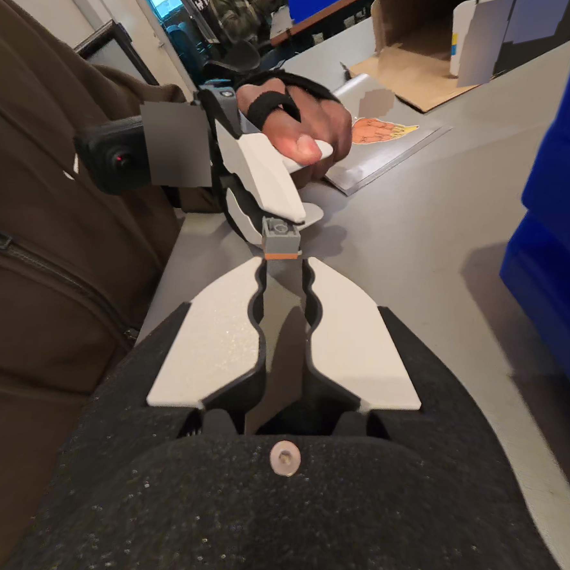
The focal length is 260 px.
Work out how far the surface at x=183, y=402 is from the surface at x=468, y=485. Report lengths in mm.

62 mm

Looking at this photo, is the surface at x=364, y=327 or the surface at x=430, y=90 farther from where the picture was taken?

The surface at x=430, y=90

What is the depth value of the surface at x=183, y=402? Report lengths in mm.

64 mm

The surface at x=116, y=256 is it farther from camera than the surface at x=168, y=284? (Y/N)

N

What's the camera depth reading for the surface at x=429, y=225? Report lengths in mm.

203 mm

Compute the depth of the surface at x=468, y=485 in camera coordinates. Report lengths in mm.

52 mm

